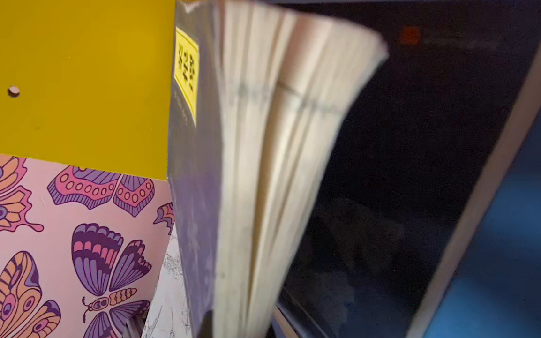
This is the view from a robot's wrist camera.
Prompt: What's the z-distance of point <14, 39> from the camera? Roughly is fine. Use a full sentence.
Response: The range from the camera to point <14, 39> is 16 cm.

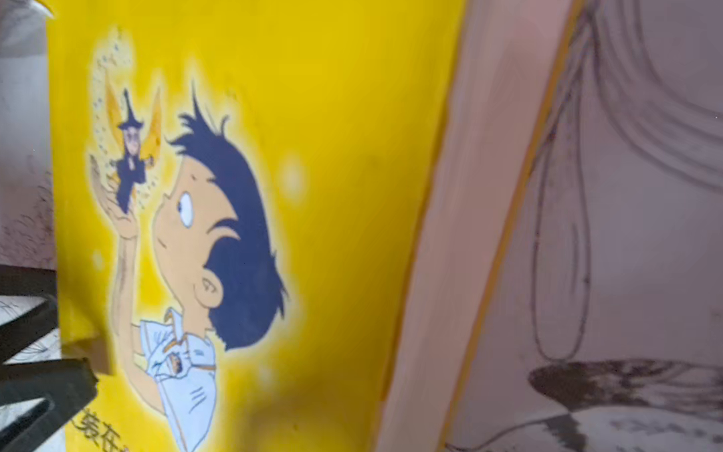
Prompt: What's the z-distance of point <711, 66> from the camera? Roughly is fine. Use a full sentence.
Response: The range from the camera to point <711, 66> is 8 cm.

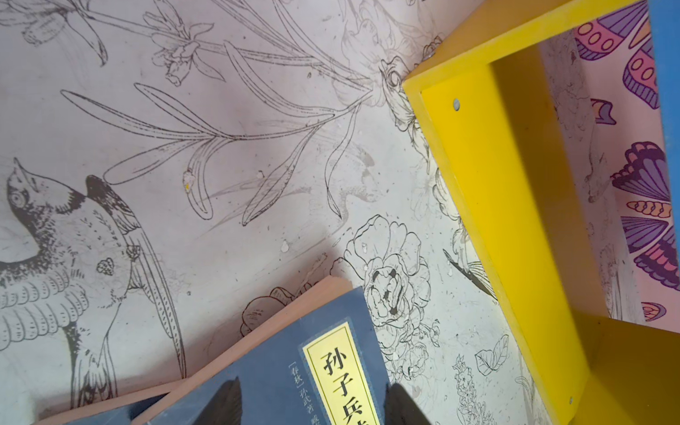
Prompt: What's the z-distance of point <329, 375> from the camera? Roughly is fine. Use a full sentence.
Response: The range from the camera to point <329, 375> is 17 cm.

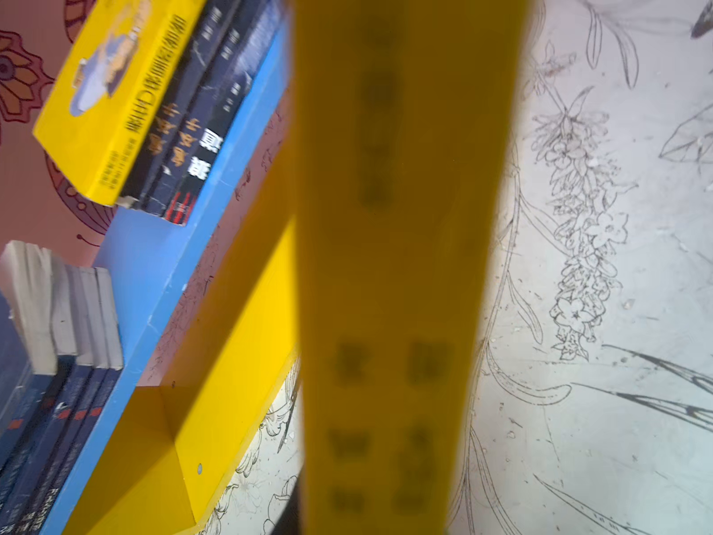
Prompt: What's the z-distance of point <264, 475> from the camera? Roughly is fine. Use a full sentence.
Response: The range from the camera to point <264, 475> is 30 cm.

